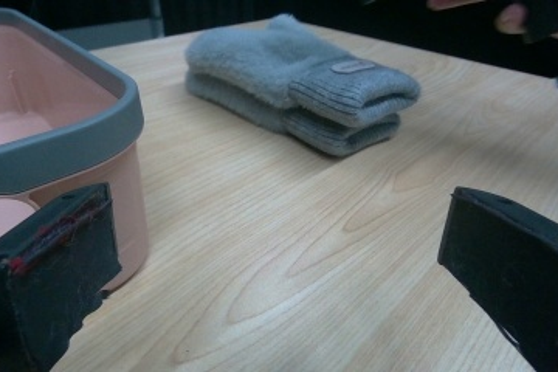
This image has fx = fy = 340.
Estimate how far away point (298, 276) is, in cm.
17.2
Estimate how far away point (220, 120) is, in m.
0.318
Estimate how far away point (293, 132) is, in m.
0.281
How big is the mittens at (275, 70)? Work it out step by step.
Real size ≈ 20.3 cm
Endpoints: (198, 34), (396, 128)
Size in the image = √((396 - 198)² + (128 - 34)²) = 219 px
